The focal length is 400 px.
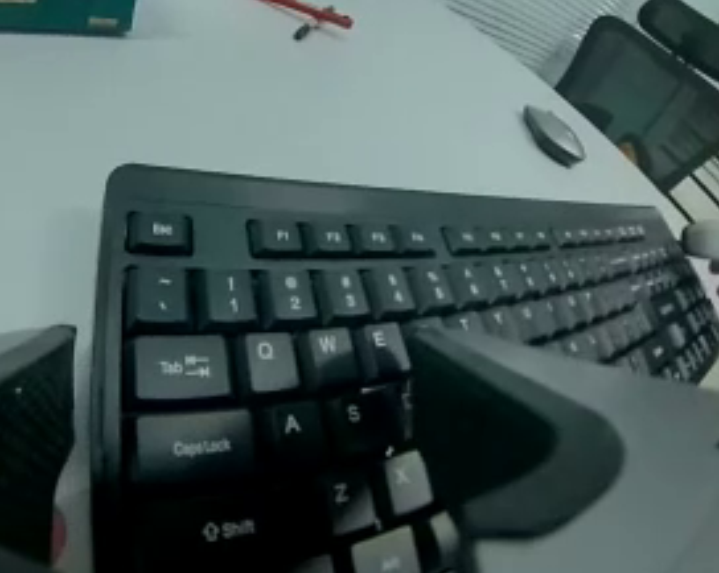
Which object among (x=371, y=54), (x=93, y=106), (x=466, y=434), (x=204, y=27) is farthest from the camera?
(x=371, y=54)

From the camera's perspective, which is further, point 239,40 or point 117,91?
point 239,40

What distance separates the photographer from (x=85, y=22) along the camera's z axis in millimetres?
166

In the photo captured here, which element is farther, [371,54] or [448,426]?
[371,54]

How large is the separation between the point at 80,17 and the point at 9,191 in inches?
5.50

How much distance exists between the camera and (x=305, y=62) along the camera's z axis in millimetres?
284

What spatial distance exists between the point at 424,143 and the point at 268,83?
12.4 cm

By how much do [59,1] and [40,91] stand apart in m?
0.068

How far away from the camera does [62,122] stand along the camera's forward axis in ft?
0.459

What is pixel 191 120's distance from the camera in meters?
0.185

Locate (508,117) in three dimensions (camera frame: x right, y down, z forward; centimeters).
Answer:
(17.1, -17.2, 41.6)

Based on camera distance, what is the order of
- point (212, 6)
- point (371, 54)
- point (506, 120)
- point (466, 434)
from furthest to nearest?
point (506, 120)
point (371, 54)
point (212, 6)
point (466, 434)

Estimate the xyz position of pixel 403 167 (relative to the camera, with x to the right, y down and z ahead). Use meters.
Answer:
(0.030, -0.074, 0.255)

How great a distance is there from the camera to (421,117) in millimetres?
314

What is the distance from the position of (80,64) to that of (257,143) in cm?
11.7

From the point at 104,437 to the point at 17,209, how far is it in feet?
0.306

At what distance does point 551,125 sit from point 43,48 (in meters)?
0.465

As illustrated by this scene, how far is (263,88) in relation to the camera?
0.769 feet

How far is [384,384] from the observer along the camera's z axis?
13.1 centimetres

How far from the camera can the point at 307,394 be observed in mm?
121

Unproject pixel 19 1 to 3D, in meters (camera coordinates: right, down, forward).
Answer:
(-0.187, -0.150, 0.129)

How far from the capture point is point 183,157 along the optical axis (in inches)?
6.68

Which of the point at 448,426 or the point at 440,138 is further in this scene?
the point at 440,138
